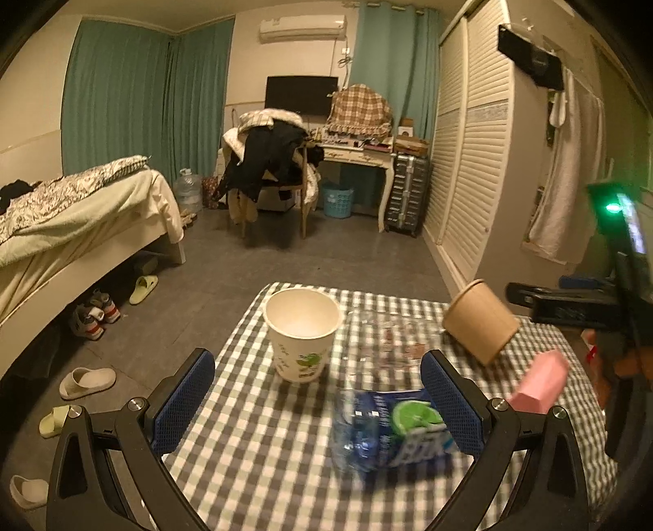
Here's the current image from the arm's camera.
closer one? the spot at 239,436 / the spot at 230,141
It looks like the spot at 239,436 is nearer.
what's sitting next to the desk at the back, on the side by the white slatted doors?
a dark suitcase is standing next to the desk.
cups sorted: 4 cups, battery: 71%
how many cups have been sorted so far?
4 cups have been sorted so far.
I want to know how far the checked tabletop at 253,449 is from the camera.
176 mm, roughly.
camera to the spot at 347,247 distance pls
1824 mm from the camera.
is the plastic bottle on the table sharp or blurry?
a bit blurry
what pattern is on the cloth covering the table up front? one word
checked
